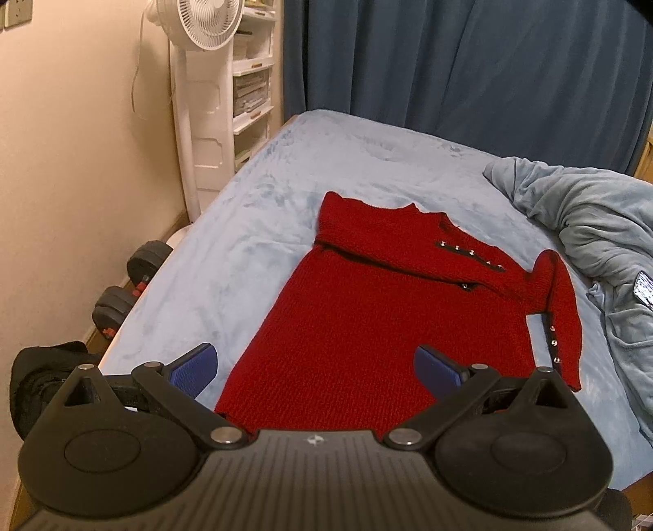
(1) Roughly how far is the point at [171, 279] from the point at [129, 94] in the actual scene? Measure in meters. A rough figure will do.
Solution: 0.71 m
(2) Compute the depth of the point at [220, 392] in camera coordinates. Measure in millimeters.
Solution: 353 mm
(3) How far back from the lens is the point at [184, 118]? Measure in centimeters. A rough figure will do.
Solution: 82 cm
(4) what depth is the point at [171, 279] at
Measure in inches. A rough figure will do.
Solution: 19 in
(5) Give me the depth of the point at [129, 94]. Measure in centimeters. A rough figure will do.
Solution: 71 cm
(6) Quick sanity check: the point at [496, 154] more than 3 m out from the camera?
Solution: no
